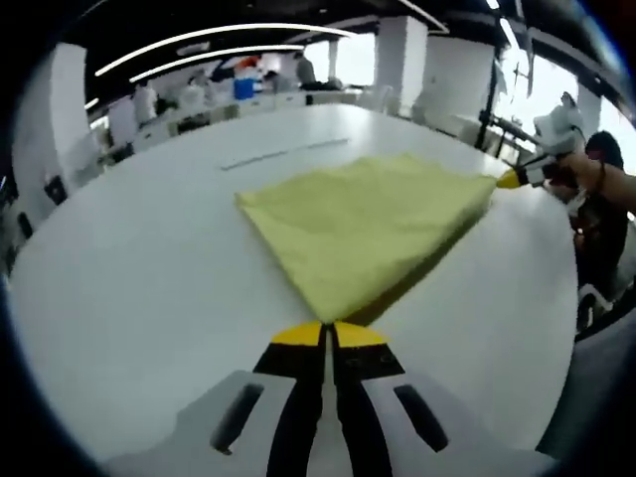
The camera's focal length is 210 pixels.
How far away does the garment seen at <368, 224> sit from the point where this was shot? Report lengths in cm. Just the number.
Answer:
21
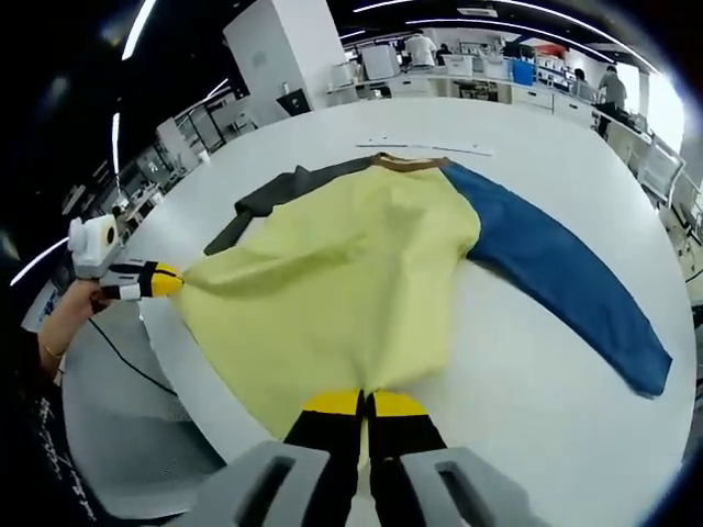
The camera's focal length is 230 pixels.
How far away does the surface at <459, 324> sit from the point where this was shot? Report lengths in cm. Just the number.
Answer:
18
